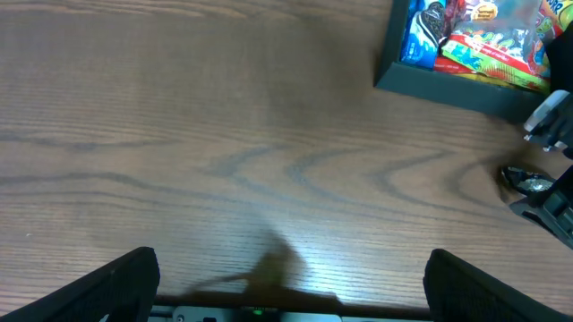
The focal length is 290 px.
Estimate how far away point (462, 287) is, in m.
0.07
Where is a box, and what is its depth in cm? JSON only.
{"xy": [506, 103], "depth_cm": 34.5}
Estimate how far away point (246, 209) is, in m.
0.38
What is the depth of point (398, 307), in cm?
36.5
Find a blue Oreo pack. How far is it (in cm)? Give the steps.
Position in the image: (424, 28)
Endpoints: (407, 28), (442, 35)
Size in pixels = sqrt((442 - 407)^2 + (35 - 28)^2) = 36 px
Physical size ≈ 3.8 cm
Distance from the camera = focal length * physical size / size in pixels = 290 * 3.8 / 36 = 30.6 cm
